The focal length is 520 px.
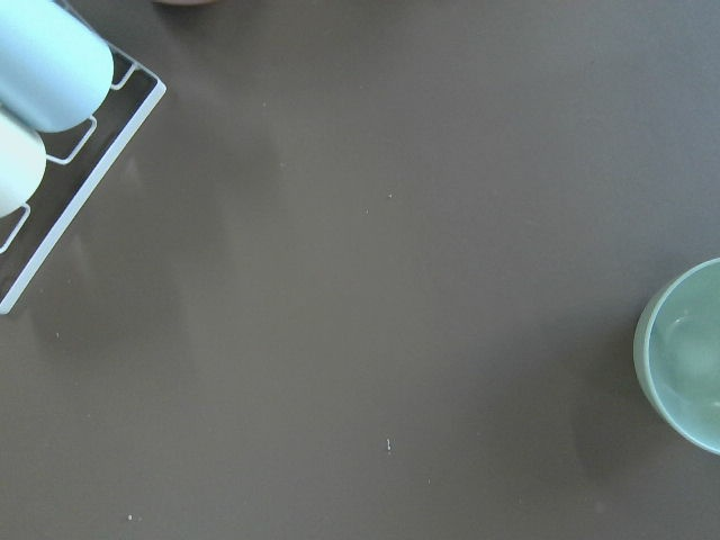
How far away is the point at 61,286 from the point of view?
1.369 ft

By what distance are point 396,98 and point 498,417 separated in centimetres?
26.3

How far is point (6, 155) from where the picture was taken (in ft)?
1.05

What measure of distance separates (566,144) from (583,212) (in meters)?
0.06

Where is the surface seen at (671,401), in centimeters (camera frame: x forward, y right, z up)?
(39.0, 23.2, -9.6)

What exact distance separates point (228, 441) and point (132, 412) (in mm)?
80

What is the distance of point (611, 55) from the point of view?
0.42 metres

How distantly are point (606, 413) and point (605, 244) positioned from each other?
12.9 centimetres

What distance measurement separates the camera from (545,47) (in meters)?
0.42

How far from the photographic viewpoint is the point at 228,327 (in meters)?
0.41

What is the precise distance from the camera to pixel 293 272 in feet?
1.35

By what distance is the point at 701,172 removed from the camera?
0.41 metres

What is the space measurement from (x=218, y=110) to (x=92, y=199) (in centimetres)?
12.4

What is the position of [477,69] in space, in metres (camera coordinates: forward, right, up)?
(0.420, 0.094, 0.164)

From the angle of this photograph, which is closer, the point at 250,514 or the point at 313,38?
the point at 250,514

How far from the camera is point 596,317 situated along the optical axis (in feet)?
1.32

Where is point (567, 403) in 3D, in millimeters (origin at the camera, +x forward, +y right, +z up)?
(399, 158, -99)

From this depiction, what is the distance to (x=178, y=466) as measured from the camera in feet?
1.33

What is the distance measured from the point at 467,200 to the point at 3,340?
0.39 meters
